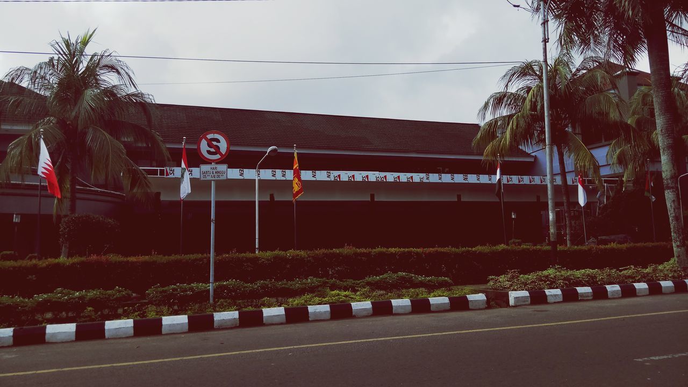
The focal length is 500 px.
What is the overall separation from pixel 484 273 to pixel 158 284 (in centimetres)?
858

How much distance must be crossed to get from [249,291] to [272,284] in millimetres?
553

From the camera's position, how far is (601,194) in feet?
108

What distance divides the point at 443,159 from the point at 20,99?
2613 centimetres

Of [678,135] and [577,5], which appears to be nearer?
[577,5]

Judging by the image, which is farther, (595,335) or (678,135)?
(678,135)

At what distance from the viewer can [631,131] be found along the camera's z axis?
2083 cm

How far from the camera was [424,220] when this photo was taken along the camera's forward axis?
36500 millimetres

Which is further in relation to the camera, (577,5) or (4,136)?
(4,136)

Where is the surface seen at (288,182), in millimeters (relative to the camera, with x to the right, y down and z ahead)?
(-3056, -611, 27859)

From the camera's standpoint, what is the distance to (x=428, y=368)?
4.94 metres

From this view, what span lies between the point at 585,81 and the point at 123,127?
57.9 feet

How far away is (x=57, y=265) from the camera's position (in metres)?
10.3

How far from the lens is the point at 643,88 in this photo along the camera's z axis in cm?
2775

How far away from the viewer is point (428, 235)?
120 ft

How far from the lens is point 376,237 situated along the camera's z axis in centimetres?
3447

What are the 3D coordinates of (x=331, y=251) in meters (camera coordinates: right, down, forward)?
(-0.32, 1.48, 12.71)

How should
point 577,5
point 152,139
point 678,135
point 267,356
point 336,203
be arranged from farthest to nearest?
point 336,203 → point 678,135 → point 152,139 → point 577,5 → point 267,356

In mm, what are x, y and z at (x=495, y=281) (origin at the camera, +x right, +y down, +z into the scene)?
(3587, 2096, 11906)

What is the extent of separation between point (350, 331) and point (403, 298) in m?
2.87

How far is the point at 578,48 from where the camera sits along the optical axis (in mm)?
15203

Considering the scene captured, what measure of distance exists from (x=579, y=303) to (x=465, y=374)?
660cm

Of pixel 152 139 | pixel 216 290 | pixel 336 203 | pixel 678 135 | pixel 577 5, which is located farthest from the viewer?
pixel 336 203
